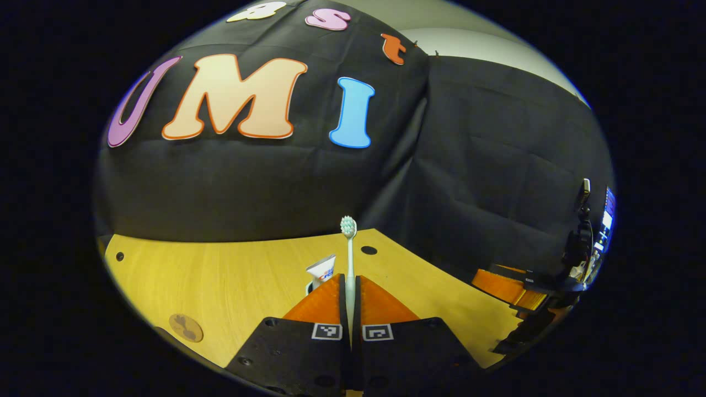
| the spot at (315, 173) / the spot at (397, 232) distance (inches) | 22.9 |
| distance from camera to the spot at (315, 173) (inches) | 19.8 |
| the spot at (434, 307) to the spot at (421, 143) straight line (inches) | 30.6 |
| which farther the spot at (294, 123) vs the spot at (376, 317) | spot at (294, 123) |
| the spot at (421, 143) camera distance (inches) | 30.3 |
